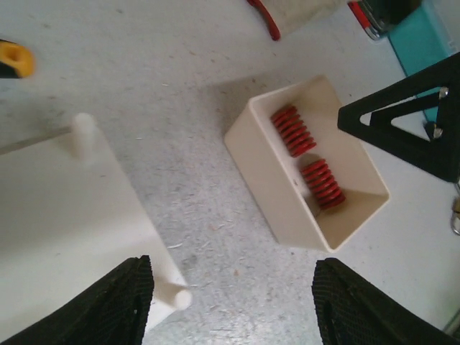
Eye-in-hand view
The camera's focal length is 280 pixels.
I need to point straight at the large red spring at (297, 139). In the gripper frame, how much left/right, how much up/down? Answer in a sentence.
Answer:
Shift 6.6 centimetres to the right and 2.5 centimetres down.
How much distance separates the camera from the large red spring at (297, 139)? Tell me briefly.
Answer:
Roughly 30.7 centimetres.
